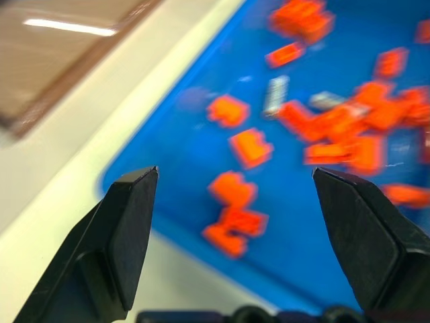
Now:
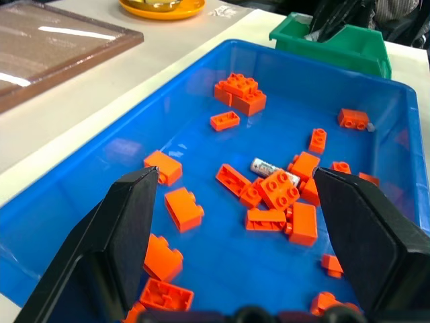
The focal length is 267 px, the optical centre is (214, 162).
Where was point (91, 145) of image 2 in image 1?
[170, 101]
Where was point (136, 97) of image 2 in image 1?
[195, 39]
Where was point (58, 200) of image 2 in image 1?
[153, 149]
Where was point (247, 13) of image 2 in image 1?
out of view
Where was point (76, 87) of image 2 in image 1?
[140, 36]
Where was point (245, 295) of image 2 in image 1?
[308, 218]
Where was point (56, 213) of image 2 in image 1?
[153, 159]
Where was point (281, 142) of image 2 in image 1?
[347, 71]
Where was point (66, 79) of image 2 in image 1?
[130, 30]
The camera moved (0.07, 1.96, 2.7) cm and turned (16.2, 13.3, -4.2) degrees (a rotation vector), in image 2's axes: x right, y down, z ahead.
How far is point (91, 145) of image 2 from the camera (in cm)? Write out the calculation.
Same point in image 1: (170, 101)
Lens distortion: small
With the camera's turn undone = (170, 101) rotated by (-16.2, -13.3, 4.2) degrees = (106, 171)
Parallax in y = 171 − 145 = 26 px
Pixels from centre = 171 − 162 = 9 px
Depth = (focal length × move down − pixels from centre × move ahead) ÷ parallax = (267 × 1.96 − 9 × 2.7) ÷ 26 = (523.32 − 24.3) ÷ 26 = 499.02 ÷ 26 = 19.2 cm
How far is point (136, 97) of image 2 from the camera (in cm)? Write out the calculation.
Same point in image 1: (195, 39)
Lens distortion: small
With the camera's turn undone = (195, 39) rotated by (-16.2, -13.3, 4.2) degrees = (141, 116)
Parallax in y = 116 − 97 = 19 px
Pixels from centre = 116 − 162 = -46 px
Depth = (focal length × move down − pixels from centre × move ahead) ÷ parallax = (267 × 1.96 − (-46) × 2.7) ÷ 19 = (523.32 − (-124.2)) ÷ 19 = 647.52 ÷ 19 = 34.1 cm
